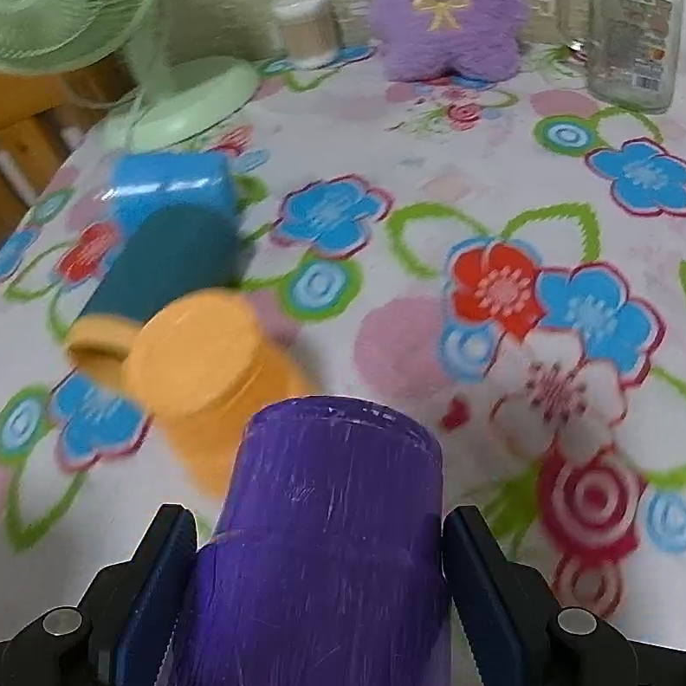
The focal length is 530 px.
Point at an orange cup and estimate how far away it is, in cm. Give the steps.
Location: (203, 365)
Edge pixels: (147, 411), (248, 306)
Apparent span = √((248 − 147)² + (411 − 306)²) = 146 px
True span ≈ 5.2 cm
Depth = focal length × true span / apparent span = 530 × 5.2 / 146 = 18.9 cm
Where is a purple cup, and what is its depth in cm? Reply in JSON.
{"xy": [314, 607], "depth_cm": 8.6}
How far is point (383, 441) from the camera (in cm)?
11.0
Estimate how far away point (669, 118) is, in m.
0.321
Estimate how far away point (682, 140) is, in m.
0.303
